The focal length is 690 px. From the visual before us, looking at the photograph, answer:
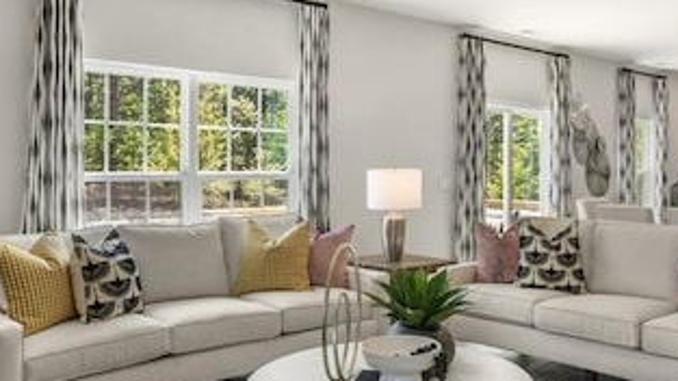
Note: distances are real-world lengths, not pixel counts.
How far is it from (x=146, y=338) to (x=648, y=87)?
8.05m

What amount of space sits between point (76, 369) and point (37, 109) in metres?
1.70

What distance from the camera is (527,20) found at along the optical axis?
6.35 metres

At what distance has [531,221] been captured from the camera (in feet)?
14.7

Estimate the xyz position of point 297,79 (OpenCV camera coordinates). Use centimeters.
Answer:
(-31, -87, 544)

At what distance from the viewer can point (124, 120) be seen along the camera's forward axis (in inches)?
185

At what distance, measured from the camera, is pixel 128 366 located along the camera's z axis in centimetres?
342

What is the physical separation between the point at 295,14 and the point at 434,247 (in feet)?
8.20

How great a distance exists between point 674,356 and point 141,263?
9.52ft

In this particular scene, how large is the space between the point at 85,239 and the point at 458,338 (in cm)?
238

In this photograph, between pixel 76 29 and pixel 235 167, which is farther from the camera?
pixel 235 167

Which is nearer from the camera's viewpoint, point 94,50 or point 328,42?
point 94,50

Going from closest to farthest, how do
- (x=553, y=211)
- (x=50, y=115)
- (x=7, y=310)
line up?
(x=7, y=310) → (x=50, y=115) → (x=553, y=211)

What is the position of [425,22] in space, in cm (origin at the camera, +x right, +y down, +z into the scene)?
(82, -156, 634)

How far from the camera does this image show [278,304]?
4.03 meters

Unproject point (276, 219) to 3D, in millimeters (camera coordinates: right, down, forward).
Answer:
(-413, 199, 4700)

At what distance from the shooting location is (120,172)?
4681 millimetres

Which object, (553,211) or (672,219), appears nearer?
(672,219)

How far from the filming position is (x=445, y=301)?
118 inches

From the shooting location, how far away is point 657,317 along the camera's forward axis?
3.57 m

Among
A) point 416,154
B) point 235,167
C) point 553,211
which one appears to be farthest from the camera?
point 553,211

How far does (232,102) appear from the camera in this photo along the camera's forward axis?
520cm

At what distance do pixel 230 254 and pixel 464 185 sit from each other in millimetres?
2876
